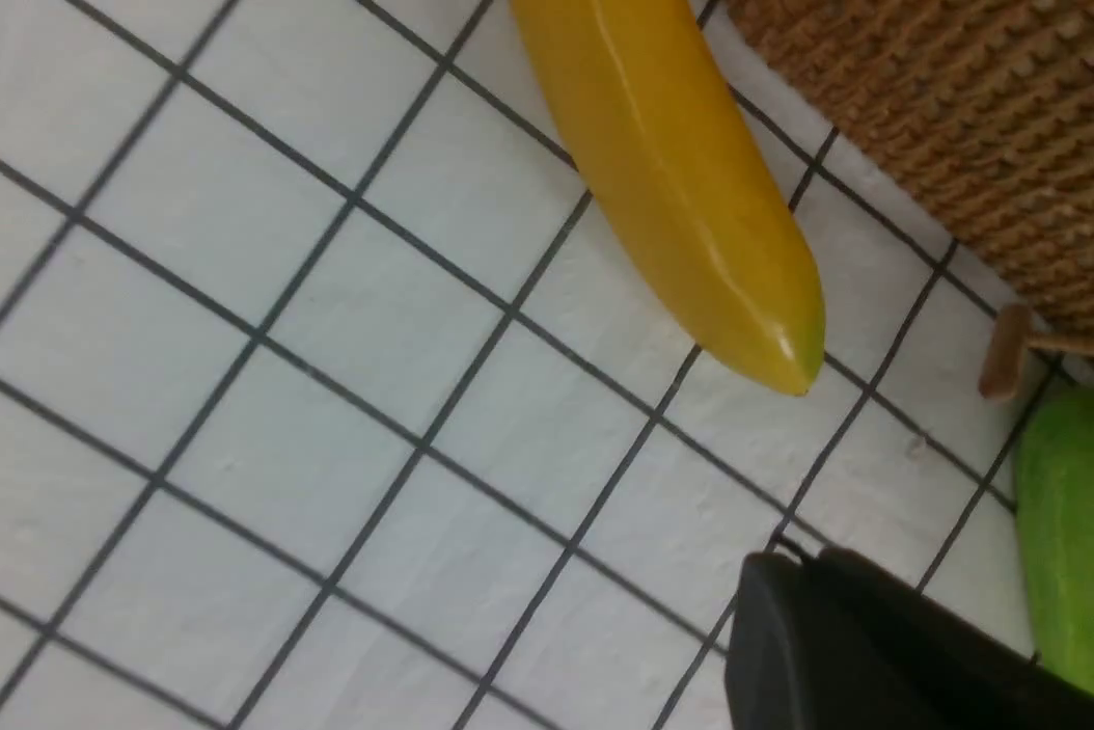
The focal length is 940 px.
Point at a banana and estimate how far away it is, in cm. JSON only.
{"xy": [678, 196], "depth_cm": 21.6}
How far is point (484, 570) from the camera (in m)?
0.238
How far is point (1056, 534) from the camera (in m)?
0.264
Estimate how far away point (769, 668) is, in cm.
9.8
